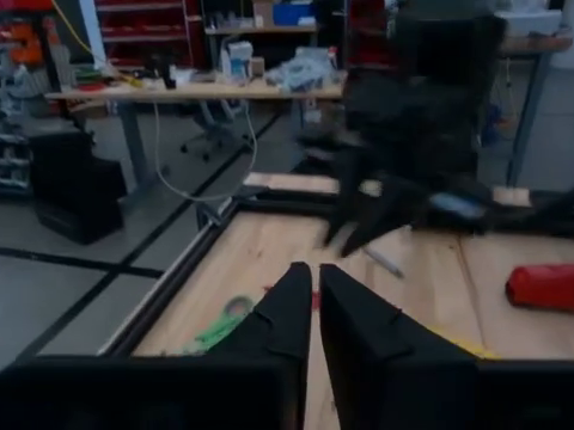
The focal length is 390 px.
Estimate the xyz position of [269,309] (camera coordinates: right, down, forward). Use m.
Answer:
(-0.003, 0.019, 0.075)

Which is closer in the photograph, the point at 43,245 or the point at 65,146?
the point at 65,146

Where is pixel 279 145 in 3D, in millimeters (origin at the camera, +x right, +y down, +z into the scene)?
(-70, -623, 3467)

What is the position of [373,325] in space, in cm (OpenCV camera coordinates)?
(1.6, 2.0, 6.9)

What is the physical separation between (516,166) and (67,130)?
2513 mm

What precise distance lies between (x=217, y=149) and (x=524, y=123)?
2.402 meters

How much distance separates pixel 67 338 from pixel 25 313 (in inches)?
12.58

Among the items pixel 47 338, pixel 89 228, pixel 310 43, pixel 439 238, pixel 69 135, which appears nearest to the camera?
pixel 439 238

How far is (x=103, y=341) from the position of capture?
159.7 cm

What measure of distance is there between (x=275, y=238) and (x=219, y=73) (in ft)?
6.942

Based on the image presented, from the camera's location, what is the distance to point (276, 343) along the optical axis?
6.2cm

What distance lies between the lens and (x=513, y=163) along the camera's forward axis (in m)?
2.267

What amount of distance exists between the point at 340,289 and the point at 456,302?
1.519 ft

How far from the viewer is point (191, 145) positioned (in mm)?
3541

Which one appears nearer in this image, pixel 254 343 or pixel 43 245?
pixel 254 343

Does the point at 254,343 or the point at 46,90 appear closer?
the point at 254,343

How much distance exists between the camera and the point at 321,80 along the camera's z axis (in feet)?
6.783

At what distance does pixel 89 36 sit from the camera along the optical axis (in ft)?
14.055

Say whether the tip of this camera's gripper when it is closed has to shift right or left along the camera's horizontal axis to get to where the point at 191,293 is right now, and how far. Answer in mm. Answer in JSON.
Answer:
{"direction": "left", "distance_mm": 141}

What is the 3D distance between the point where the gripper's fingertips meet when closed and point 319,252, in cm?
49.9

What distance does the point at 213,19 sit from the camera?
4.175 m

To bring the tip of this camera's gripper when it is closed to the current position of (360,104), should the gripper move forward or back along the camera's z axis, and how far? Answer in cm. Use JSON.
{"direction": "forward", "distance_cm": 18.5}

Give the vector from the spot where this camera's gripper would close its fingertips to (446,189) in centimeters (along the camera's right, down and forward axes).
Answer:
(10.9, -3.9, 17.9)

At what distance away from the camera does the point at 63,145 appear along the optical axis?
2.000 metres

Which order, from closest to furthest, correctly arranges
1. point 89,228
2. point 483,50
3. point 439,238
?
point 483,50, point 439,238, point 89,228

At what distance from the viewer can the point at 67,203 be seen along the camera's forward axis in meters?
2.221

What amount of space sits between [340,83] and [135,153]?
151.6cm
